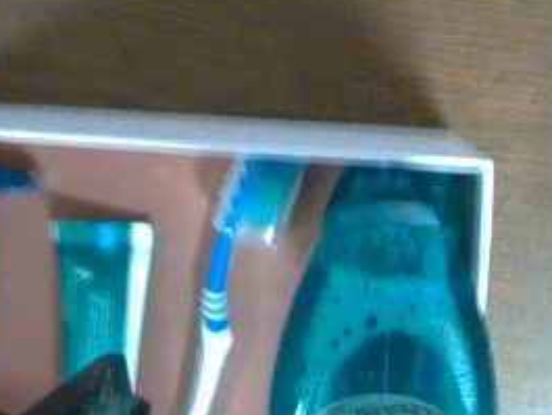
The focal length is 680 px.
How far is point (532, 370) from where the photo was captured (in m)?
0.242

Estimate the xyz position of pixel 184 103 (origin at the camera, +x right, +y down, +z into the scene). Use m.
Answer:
(-0.032, -0.037, 0.242)

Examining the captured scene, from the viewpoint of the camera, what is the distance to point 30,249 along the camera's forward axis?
25.9 centimetres

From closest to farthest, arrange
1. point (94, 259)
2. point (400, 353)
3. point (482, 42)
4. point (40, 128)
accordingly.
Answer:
1. point (400, 353)
2. point (40, 128)
3. point (482, 42)
4. point (94, 259)

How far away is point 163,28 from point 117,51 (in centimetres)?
1.9

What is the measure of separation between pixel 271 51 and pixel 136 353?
0.390ft

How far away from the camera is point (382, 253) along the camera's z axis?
0.114 meters

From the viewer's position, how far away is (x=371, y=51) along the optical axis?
229 mm

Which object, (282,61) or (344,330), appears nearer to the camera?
(344,330)

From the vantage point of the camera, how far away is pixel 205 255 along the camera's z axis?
24.9 centimetres

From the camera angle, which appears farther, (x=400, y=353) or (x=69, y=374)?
(x=69, y=374)

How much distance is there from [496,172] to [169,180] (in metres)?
0.116

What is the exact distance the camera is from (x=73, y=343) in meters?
0.251

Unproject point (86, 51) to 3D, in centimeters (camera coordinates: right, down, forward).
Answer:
(-6.7, -5.6, 24.4)

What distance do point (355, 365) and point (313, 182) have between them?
0.473 ft

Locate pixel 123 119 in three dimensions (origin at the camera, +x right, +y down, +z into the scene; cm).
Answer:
(-4.9, -2.9, 22.4)

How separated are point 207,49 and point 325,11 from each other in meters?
0.044

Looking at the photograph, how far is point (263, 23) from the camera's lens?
0.233 m

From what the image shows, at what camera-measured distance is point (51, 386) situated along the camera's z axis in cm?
26.8

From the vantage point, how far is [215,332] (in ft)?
0.814

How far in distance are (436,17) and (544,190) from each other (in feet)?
0.234

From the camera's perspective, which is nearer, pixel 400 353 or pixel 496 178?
pixel 400 353

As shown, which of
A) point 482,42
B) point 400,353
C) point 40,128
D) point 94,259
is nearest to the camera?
point 400,353
